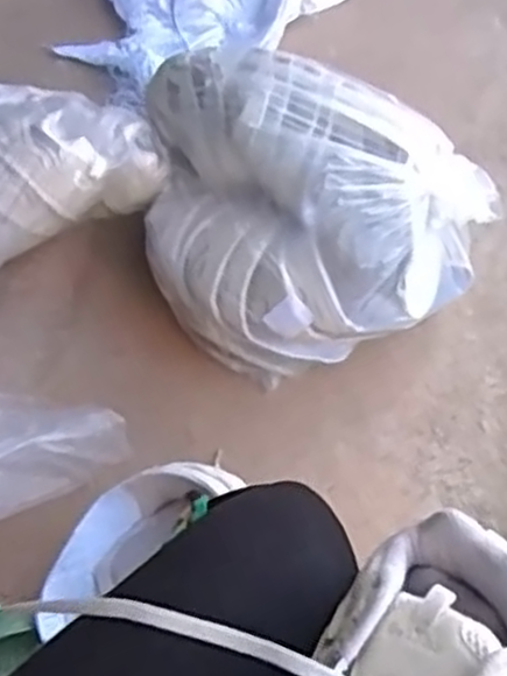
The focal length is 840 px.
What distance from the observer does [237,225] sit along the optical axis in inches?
36.41

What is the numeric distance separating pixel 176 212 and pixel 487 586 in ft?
2.065

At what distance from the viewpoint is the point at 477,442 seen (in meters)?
0.964

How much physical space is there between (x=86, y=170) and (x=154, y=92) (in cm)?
18.6

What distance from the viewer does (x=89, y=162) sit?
0.903 meters

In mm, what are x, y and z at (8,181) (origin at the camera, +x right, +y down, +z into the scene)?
(-261, -167, 882)

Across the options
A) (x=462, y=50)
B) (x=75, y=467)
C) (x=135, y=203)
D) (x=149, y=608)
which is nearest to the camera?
(x=149, y=608)

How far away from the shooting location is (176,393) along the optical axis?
38.82 inches

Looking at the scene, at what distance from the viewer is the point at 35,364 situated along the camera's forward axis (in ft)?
3.274

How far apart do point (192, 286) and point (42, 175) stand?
0.201 m

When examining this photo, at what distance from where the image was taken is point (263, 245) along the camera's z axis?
90.3 cm

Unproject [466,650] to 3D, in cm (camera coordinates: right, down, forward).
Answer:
(9.0, 13.3, 37.1)

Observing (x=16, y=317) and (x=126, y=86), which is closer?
(x=16, y=317)

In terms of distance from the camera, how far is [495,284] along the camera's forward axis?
1097mm

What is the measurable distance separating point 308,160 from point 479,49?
735 mm

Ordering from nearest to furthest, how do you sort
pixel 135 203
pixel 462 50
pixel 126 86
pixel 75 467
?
pixel 75 467
pixel 135 203
pixel 126 86
pixel 462 50

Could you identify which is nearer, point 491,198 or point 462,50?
point 491,198

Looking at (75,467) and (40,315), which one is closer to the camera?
(75,467)

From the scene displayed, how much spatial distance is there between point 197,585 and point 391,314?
0.543 metres

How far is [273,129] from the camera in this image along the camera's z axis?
89.8cm

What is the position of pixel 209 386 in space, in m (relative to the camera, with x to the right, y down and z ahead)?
(-0.052, 0.056, 0.989)

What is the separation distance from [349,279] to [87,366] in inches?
13.57

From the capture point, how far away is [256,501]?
1.498 feet
